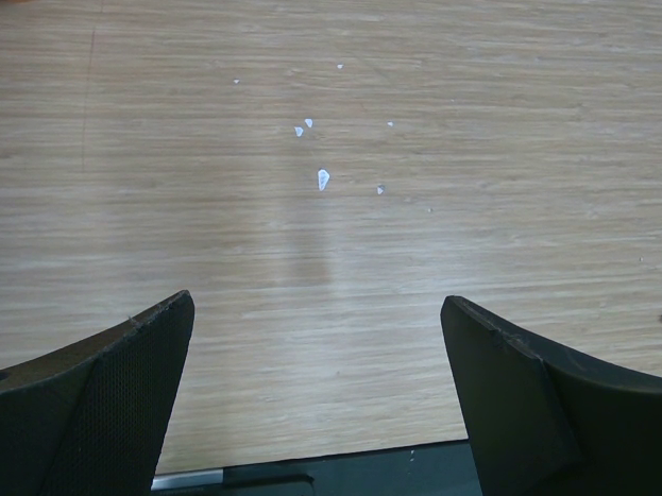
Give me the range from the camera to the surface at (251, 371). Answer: Seen from the camera, the surface at (251, 371) lies at a depth of 12.7 inches.
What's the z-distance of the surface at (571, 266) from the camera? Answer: The surface at (571, 266) sits 14.3 inches from the camera.
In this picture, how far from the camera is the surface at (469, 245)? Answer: Looking through the camera, the surface at (469, 245) is about 13.7 inches away.
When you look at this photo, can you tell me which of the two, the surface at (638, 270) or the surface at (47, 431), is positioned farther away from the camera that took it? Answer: Of the pair the surface at (638, 270) and the surface at (47, 431), the one farther out is the surface at (638, 270).
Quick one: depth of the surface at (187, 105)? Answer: From the viewpoint of this photo, the surface at (187, 105) is 12.2 inches away.
